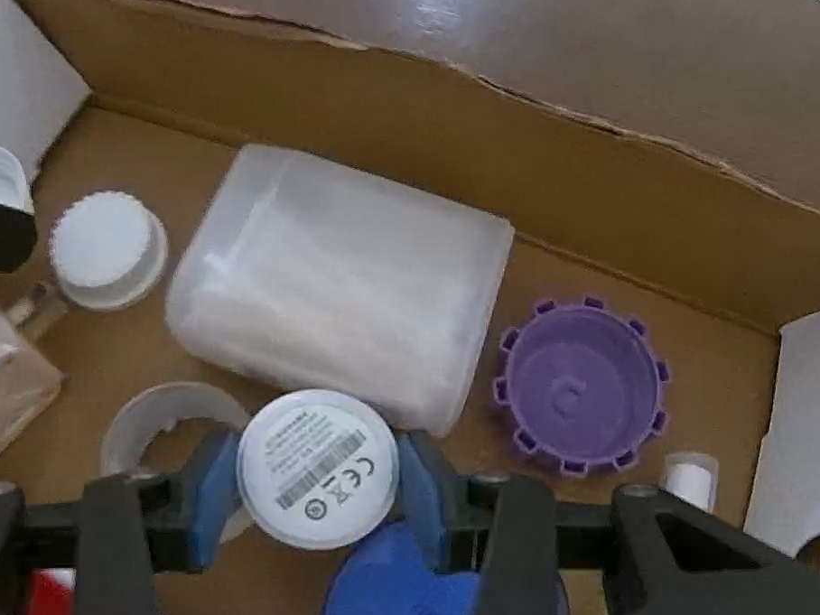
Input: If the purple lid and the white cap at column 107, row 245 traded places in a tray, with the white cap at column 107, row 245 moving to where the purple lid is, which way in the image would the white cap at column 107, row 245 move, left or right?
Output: right
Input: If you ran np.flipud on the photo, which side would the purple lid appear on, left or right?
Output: right
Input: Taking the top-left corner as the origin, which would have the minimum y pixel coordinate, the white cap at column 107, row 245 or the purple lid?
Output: the white cap
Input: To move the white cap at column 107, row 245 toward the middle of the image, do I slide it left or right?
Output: right
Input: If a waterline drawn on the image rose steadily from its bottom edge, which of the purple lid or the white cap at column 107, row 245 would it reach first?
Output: the purple lid
